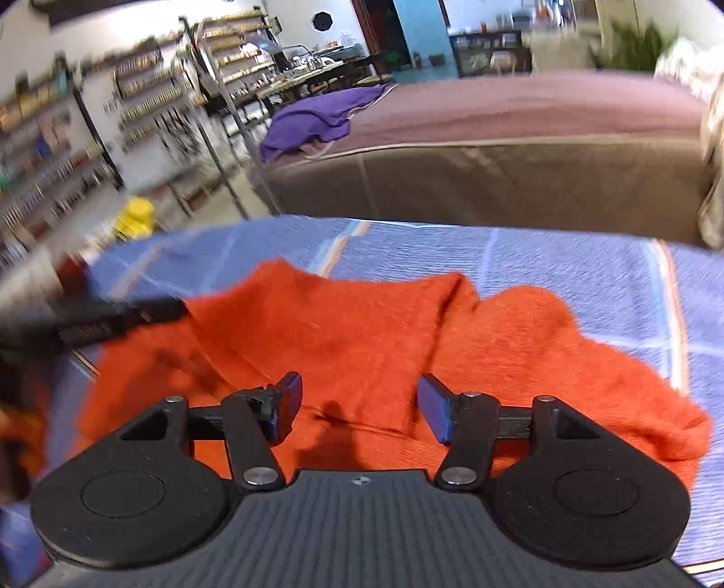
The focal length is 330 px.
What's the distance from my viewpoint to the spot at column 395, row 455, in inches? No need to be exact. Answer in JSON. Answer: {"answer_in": 6}
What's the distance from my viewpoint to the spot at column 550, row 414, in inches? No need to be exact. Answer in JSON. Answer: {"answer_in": 3}
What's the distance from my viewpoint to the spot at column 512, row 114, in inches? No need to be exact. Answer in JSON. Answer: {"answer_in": 22}
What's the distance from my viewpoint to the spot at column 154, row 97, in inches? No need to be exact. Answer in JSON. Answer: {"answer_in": 87}
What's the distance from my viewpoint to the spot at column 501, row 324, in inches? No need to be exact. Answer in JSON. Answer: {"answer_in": 7}
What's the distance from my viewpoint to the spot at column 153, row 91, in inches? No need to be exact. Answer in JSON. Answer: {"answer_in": 86}
